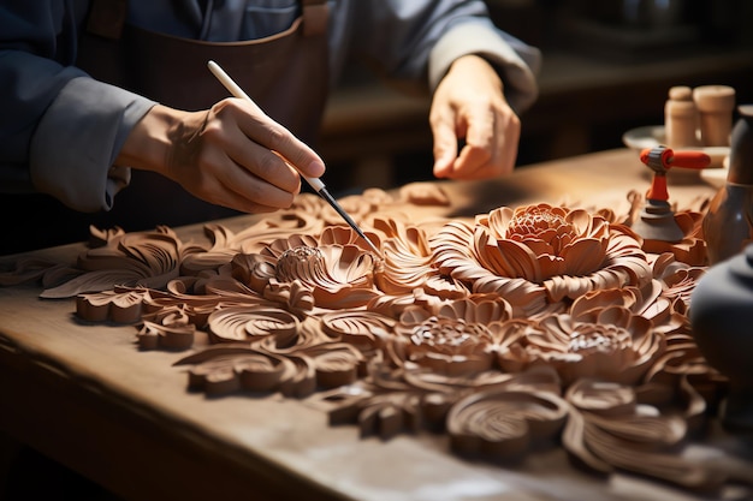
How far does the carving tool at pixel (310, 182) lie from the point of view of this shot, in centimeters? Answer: 111.9 centimeters
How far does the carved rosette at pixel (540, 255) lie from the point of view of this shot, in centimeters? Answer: 104.3 centimeters
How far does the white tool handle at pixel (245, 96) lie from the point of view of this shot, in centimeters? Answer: 114.6 centimeters
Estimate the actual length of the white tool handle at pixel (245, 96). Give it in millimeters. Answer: 119 millimeters
